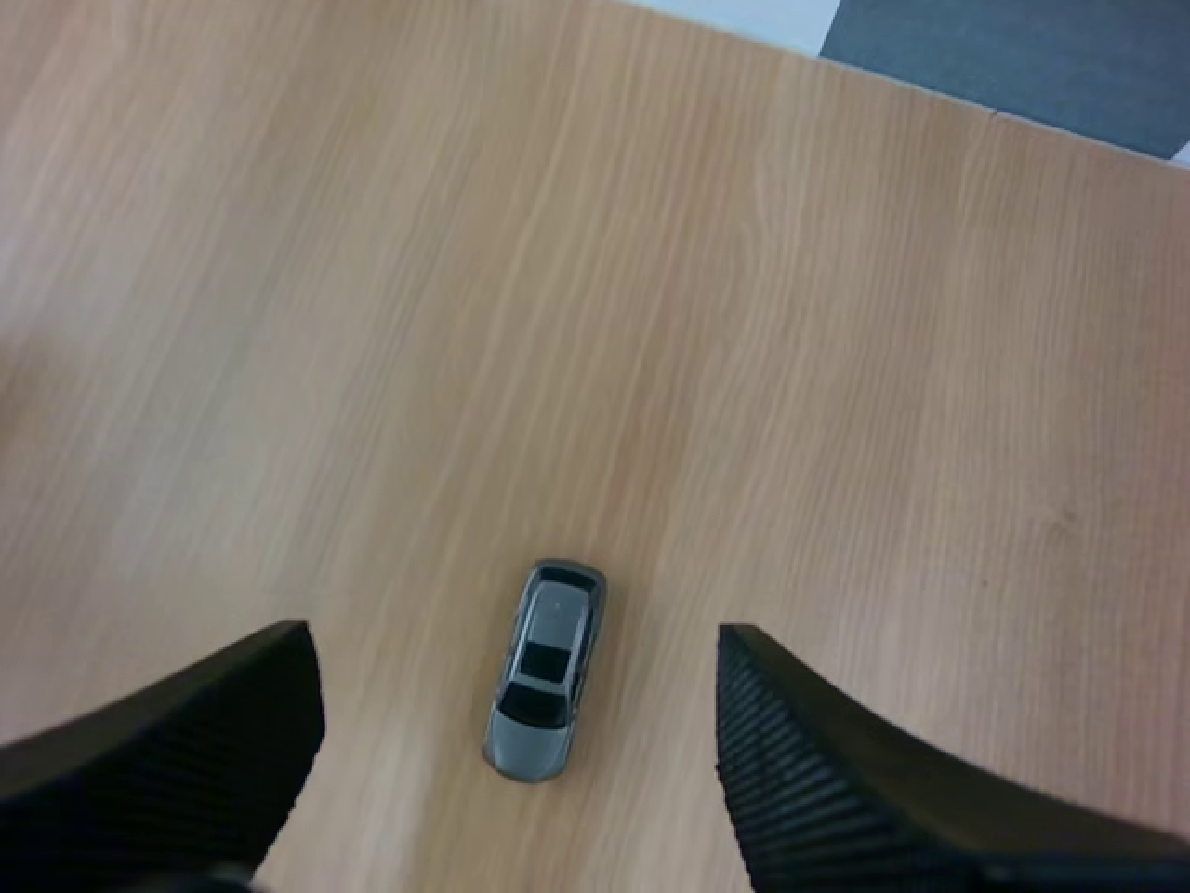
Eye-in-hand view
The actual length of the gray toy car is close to seven centimetres.
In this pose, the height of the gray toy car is two centimetres.
